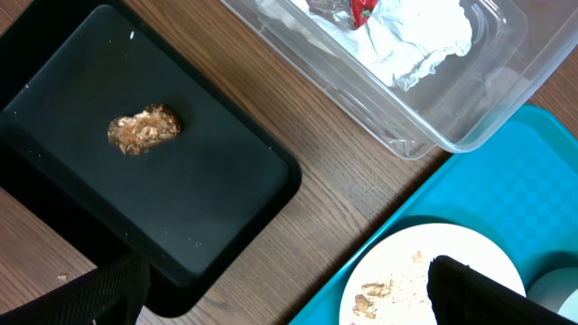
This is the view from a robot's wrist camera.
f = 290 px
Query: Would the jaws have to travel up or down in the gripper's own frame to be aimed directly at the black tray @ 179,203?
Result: down
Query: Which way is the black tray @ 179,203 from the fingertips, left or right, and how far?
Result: left: 112 mm
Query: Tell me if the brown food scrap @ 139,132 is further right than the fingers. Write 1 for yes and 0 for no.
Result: 0
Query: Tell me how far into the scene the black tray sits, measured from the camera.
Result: 296 mm
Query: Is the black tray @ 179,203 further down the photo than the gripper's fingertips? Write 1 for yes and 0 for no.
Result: 0
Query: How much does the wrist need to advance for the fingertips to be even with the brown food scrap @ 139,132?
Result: 186 mm
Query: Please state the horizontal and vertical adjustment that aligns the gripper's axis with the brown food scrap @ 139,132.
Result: left: 140 mm / down: 22 mm
